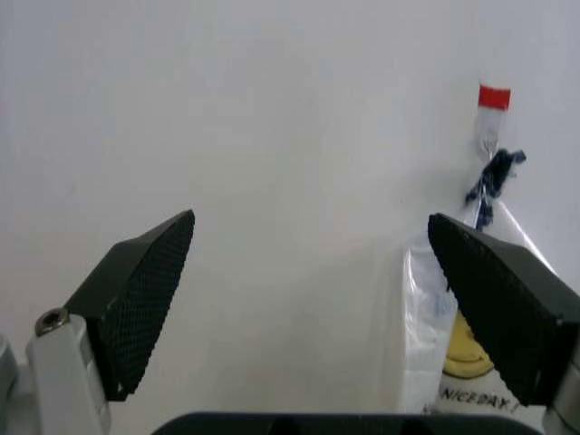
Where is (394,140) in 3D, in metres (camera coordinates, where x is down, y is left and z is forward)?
(-0.088, -0.159, 0.446)

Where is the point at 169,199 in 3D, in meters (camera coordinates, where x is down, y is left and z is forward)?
(-0.021, 0.173, 0.427)

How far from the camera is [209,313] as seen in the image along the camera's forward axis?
1.463ft

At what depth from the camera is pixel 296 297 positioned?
454 mm

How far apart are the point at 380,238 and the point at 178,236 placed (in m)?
0.392

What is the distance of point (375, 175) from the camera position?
44.8cm

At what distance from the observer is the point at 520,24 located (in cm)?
44.5

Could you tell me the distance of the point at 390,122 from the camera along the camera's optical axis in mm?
443

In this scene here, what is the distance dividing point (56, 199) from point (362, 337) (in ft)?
1.571

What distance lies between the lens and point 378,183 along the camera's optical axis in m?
0.449

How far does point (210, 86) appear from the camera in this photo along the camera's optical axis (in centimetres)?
41.8

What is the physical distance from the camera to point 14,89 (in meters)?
0.399

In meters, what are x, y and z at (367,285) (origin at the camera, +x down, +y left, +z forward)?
(0.079, -0.122, 0.462)

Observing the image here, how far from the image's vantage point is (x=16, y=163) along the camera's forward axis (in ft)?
1.336

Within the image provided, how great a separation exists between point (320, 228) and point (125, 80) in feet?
1.048

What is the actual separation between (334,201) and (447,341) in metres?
0.222

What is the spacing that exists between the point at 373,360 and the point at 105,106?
0.491 meters

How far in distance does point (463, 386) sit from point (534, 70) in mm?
385
